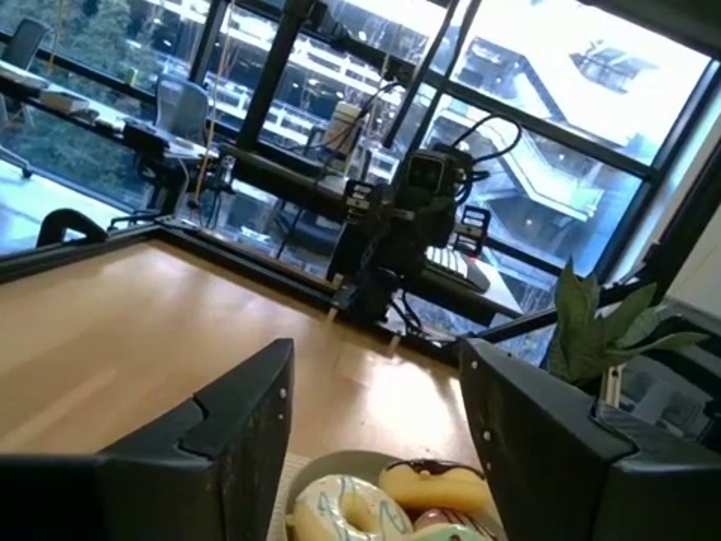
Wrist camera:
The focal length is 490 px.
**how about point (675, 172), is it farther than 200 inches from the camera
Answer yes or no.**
No

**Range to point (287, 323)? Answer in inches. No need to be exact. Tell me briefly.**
Approximately 26 inches.

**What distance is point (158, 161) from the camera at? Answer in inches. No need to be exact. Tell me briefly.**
It's about 70 inches away.

